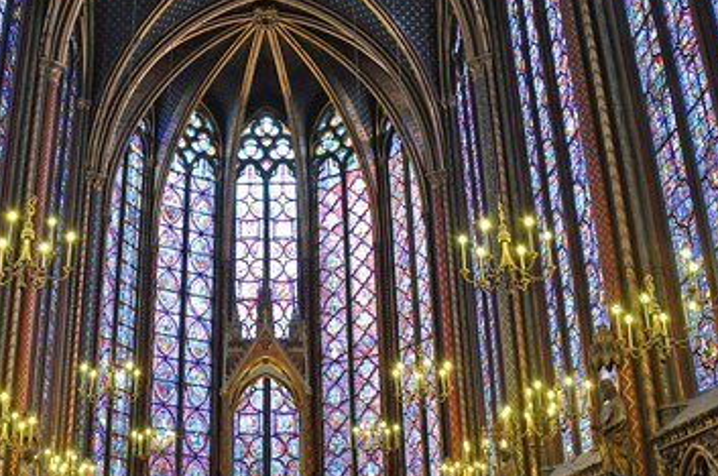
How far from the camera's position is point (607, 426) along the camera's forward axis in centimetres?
1420

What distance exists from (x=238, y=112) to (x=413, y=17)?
26.5ft

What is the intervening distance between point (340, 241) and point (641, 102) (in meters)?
19.1

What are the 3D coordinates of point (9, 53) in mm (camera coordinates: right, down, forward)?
(-7353, -3863, 20287)

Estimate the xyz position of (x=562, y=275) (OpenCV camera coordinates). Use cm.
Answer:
(375, 68, 1899)

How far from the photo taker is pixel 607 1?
1601cm

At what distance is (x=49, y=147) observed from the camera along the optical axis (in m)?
21.3

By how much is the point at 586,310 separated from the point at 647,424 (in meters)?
3.16

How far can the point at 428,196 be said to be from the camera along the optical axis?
98.1 feet

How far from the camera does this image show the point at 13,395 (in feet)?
62.2

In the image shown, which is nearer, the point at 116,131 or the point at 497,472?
the point at 497,472

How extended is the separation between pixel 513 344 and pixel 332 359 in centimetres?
1222

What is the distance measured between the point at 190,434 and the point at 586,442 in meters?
15.7

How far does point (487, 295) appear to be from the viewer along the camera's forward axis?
2396cm

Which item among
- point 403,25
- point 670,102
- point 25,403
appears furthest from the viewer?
point 403,25

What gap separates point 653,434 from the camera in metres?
13.9

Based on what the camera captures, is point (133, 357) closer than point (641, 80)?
No

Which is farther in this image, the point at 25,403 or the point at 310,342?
the point at 310,342

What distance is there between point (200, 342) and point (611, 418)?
19.7 meters

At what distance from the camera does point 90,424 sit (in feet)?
88.0

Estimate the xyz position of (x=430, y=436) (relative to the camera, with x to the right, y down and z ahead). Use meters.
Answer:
(1.99, 5.63, 29.10)

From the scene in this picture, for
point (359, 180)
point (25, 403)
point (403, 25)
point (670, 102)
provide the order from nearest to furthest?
point (670, 102), point (25, 403), point (403, 25), point (359, 180)
